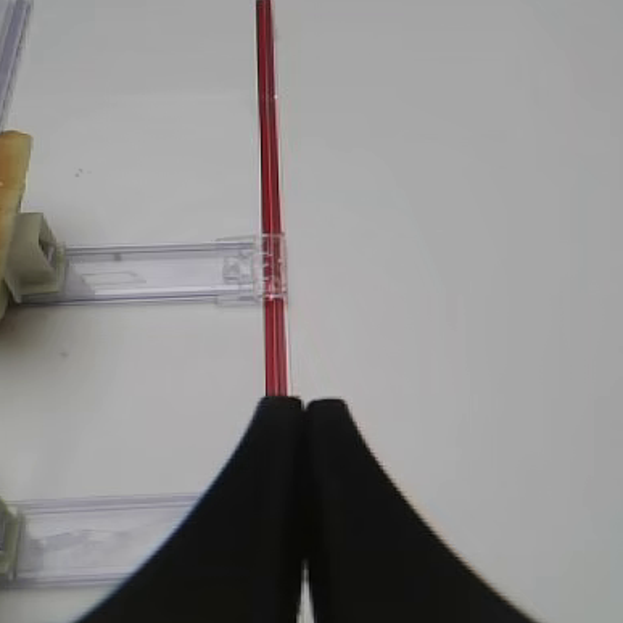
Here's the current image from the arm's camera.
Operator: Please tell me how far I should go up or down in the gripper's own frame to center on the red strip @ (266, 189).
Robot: down 0.061 m
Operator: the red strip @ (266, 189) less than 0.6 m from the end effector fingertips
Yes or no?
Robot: yes
